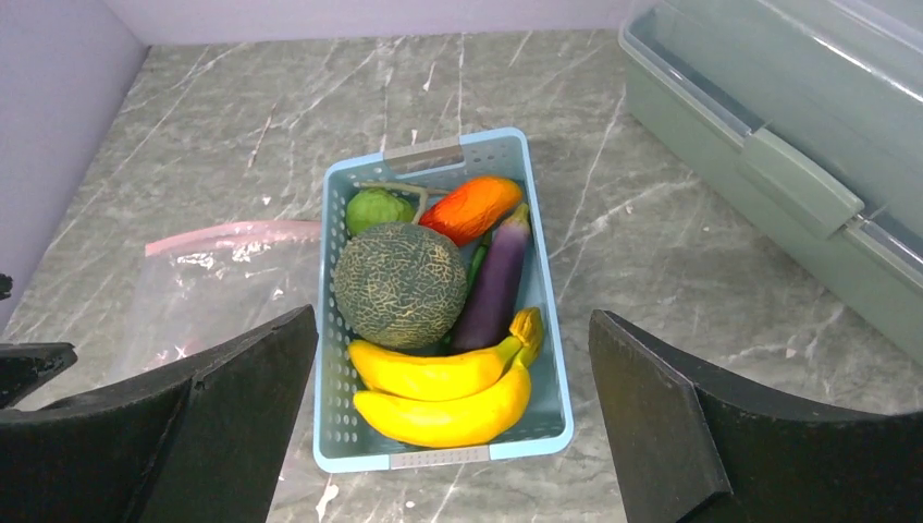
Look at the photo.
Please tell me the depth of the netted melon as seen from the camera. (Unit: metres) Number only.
0.385
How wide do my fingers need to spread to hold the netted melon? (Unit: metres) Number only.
0.114
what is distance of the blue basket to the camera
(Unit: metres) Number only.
0.502
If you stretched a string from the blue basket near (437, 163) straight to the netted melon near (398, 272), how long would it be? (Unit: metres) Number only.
0.163
